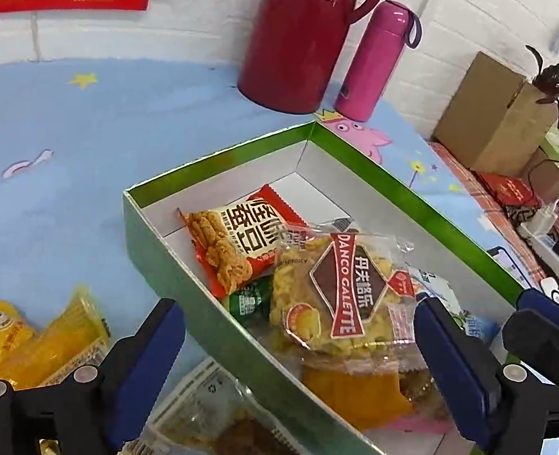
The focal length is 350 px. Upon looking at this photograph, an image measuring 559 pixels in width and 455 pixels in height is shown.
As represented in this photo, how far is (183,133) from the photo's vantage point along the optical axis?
1.252ft

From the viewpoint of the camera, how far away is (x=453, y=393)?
7.8 cm

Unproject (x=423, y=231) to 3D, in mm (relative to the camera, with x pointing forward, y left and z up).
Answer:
(305, -133, -5)

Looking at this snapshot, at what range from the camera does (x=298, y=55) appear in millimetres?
430

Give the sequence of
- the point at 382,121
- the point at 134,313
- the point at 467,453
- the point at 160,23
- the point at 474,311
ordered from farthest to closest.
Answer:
the point at 382,121
the point at 160,23
the point at 474,311
the point at 134,313
the point at 467,453

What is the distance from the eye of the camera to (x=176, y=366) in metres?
0.211

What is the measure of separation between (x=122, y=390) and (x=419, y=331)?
0.092 meters

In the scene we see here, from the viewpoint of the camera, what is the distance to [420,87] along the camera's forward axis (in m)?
0.681

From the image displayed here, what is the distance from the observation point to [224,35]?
0.494m

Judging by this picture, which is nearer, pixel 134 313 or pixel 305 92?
pixel 134 313

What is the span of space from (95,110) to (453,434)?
49.0 centimetres

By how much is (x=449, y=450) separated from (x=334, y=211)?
0.823 feet

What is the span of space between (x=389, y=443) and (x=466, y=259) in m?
0.175

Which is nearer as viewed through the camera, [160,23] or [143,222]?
[143,222]

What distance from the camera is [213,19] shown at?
46.7cm

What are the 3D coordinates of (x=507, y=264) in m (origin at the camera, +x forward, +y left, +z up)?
(0.370, -0.287, -0.051)

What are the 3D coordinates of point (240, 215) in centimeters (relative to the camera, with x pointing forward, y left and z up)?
(26.1, 2.9, 0.9)

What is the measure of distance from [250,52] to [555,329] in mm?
482

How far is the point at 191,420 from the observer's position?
17.9 centimetres

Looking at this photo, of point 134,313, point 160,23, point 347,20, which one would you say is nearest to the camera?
point 134,313

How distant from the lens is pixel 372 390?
194 millimetres

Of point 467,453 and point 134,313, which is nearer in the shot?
point 467,453

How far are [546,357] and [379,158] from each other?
0.399 m
